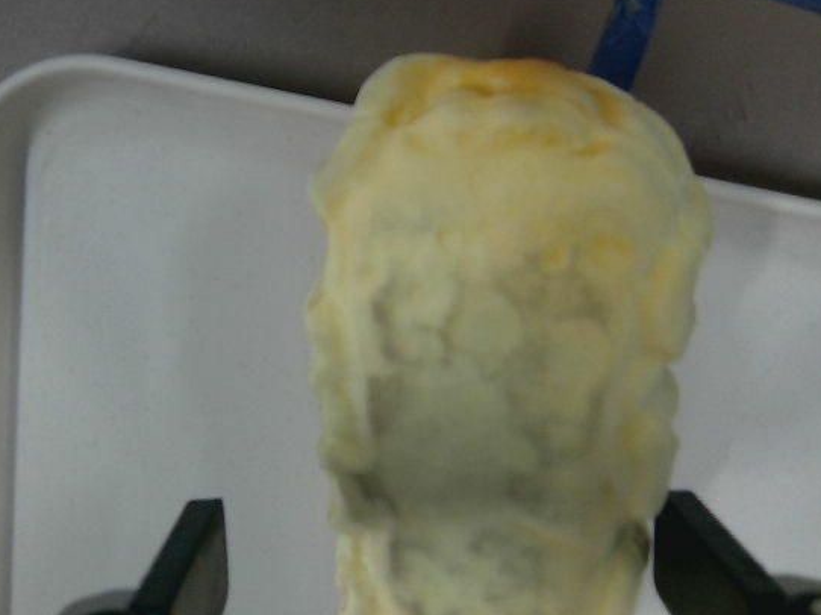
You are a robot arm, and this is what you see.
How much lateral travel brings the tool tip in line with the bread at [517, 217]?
0.9 cm right
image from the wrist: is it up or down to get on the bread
Up
